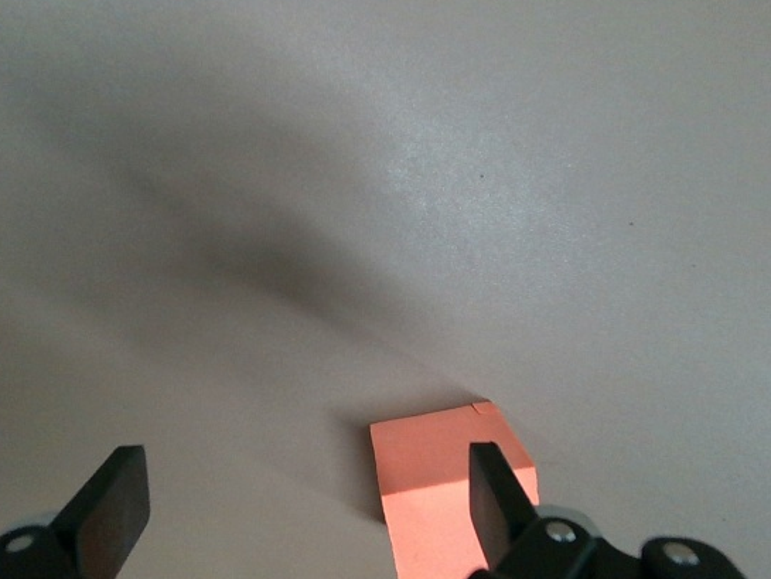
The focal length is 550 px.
- how far is the hand from the pink block @ (419, 449) at the finger tips
Answer in centimeters. Round it. Tell me briefly.
- The distance from the fingertips to the pink block @ (419, 449) is 9 centimeters.
